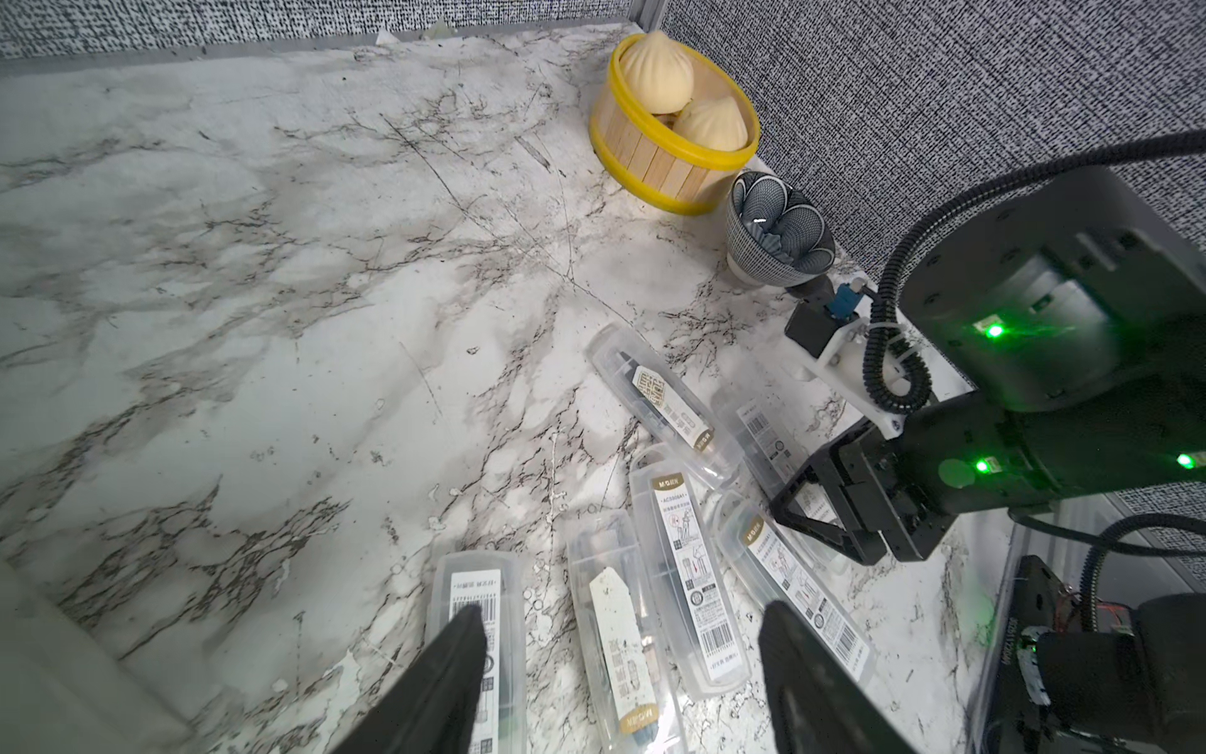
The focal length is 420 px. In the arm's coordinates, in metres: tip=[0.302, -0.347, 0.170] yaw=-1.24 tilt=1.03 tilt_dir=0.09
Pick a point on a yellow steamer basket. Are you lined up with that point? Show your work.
Yellow steamer basket: at (680, 174)
Where the gripper would land if lowered straight down: (507, 631)
Gap right in the picture ≈ 0.109 m
Gap up in the picture ≈ 0.346 m
Picture right, in the arm's axes = (cos(yaw), sin(yaw)) = (cos(-1.24), sin(-1.24)) = (0.325, -0.946)
Picture up, in the arm's axes = (-sin(yaw), cos(yaw)) = (0.946, 0.325)
Move = gap right · picture right + gap up · picture up = 0.109 · (0.325, -0.946) + 0.346 · (0.946, 0.325) = (0.363, 0.009) m
Target = tip + move = (0.302, -0.347) + (0.363, 0.009) = (0.665, -0.338) m
Length of the move = √(0.363² + 0.009²) = 0.363 m
Lined up (within 0.02 m)? 0.363 ≥ 0.02, so no
